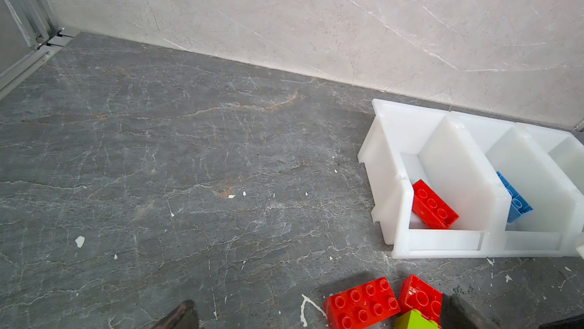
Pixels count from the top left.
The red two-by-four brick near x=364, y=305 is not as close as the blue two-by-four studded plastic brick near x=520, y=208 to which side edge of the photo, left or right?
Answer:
right
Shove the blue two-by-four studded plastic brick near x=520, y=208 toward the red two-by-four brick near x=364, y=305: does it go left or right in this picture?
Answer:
left
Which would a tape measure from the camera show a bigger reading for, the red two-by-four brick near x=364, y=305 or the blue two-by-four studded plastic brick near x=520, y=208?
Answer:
the blue two-by-four studded plastic brick
